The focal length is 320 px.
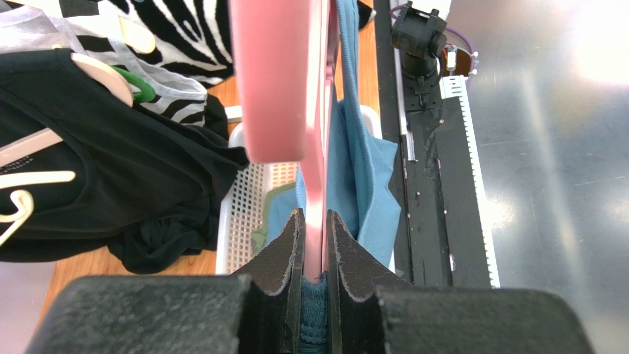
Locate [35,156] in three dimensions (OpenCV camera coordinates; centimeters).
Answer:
(-29.8, -2.5, 33.2)

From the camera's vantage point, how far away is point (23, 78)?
24.0 cm

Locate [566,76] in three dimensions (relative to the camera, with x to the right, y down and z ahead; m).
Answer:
(0.458, -0.192, 0.583)

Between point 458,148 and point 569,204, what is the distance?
192mm

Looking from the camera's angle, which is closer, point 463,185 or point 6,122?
point 6,122

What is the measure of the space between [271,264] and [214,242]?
557mm

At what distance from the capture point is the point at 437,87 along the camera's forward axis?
0.627 meters

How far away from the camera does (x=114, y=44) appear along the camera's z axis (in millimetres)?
302

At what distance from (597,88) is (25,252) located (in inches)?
39.25

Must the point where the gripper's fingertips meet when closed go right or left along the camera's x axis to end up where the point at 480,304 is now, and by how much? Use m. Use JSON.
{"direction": "right", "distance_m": 0.017}

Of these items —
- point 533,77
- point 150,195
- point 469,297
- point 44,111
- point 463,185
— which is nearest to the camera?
point 469,297

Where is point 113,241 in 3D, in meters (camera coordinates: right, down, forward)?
(-0.418, 0.125, 0.643)

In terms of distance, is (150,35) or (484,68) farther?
(484,68)

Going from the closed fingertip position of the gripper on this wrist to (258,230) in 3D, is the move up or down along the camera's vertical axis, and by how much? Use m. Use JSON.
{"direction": "down", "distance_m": 0.070}

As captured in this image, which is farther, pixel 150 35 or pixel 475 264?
pixel 475 264

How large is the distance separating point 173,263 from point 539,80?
2.569 feet

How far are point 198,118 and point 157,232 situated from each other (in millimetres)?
245

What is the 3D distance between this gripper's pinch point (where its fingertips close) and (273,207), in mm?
357

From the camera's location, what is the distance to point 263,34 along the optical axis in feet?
0.165

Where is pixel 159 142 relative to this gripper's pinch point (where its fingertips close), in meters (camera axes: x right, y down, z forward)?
(-0.175, -0.061, 0.201)

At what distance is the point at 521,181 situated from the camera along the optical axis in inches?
21.10

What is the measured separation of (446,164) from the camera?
57.3 cm

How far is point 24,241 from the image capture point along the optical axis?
0.478 m

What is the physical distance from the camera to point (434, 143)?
0.593 meters

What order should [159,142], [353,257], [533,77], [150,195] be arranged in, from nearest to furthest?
1. [353,257]
2. [159,142]
3. [150,195]
4. [533,77]

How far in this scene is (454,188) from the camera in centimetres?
55.6

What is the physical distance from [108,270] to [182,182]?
0.352 m
